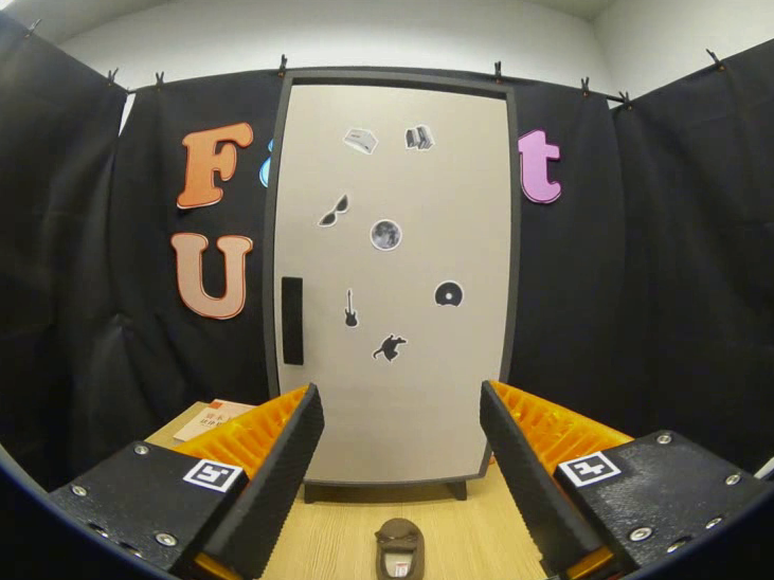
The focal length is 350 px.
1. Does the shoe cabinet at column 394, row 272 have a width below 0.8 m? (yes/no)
yes
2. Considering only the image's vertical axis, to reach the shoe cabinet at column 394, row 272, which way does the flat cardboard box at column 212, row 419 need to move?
up
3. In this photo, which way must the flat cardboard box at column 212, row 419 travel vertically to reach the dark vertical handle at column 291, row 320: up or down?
up
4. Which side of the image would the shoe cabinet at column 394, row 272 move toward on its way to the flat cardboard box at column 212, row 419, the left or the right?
left
